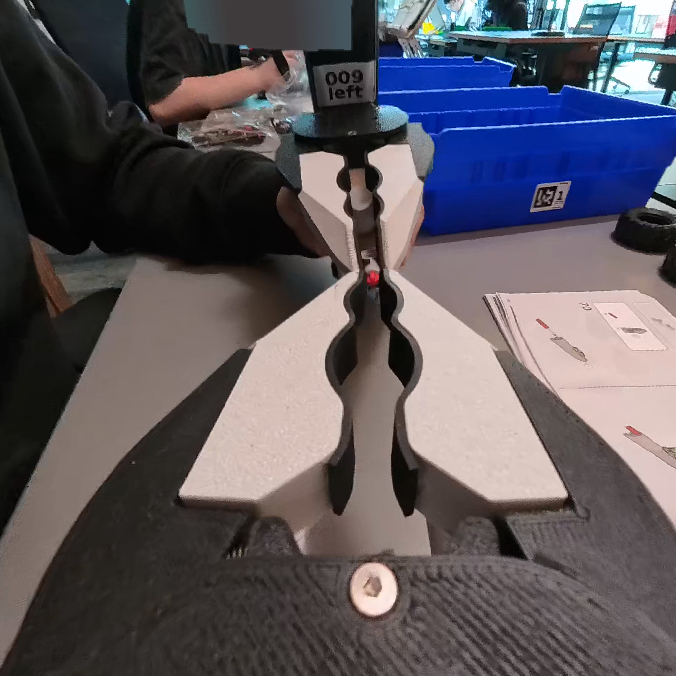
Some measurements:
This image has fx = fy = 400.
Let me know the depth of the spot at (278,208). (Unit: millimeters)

The camera is 282 millimeters from the spot at (278,208).

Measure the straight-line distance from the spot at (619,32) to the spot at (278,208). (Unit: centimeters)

approx 576.1 centimeters

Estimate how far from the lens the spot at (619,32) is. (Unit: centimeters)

Looks like 385.4 centimeters.

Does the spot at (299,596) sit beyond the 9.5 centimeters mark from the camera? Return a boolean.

False

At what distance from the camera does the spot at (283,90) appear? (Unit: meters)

Roughly 0.821 meters.

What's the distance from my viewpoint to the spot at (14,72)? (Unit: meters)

That's 0.286 meters.

